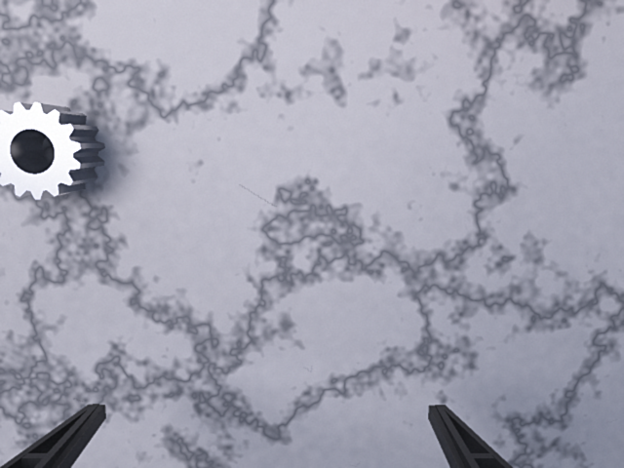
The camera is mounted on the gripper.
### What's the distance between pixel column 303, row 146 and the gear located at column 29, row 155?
I'd say 9.5 cm.

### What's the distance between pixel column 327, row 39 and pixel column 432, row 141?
I'd say 5.2 cm.

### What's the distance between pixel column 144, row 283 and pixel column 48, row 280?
I'd say 3.7 cm.

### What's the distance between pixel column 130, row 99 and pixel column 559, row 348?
I'd say 18.7 cm.

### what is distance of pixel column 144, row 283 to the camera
Close to 19.0 cm.

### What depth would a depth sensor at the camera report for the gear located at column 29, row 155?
It's 17.3 cm away.

